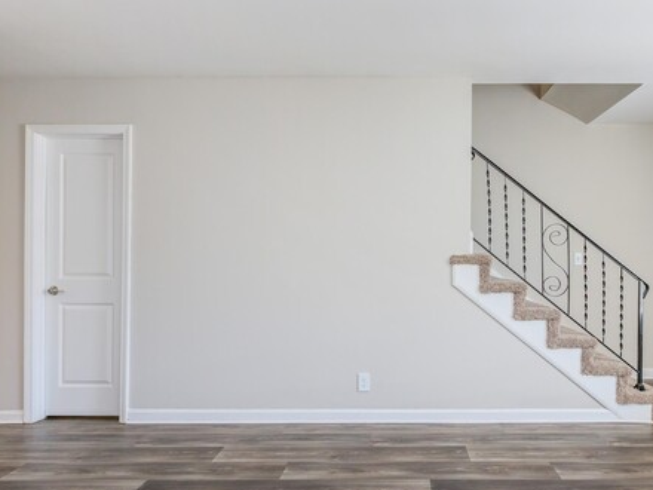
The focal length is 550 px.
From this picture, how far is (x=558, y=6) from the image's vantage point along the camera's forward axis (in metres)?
2.77

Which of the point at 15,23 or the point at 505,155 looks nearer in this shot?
the point at 15,23

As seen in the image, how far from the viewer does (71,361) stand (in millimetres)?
4316

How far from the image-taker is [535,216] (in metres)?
5.09

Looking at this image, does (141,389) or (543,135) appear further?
(543,135)

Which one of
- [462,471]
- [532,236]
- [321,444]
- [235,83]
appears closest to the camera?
[462,471]

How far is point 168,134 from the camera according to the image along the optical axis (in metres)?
4.17

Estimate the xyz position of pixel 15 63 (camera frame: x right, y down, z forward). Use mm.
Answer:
(-2056, -1210, 3965)

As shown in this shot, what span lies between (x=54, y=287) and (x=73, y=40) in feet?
5.85

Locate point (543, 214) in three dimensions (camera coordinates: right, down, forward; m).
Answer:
(2.08, -0.29, 5.07)

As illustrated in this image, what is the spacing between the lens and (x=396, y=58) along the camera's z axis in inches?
142

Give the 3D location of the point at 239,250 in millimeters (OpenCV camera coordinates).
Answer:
(-618, 41, 4085)

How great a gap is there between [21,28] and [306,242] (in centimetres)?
210

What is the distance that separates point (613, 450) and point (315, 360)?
2061 mm

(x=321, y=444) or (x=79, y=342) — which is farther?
(x=79, y=342)

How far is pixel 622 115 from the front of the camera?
4799mm

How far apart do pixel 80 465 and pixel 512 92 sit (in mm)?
4632

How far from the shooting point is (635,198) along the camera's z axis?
5062 millimetres

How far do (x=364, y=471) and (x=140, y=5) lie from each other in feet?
9.04

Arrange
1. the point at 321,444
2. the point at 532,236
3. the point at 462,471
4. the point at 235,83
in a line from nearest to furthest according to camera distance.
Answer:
the point at 462,471 < the point at 321,444 < the point at 235,83 < the point at 532,236

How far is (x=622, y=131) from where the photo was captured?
16.7 ft

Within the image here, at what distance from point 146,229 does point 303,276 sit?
46.9 inches

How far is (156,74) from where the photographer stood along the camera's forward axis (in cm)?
411
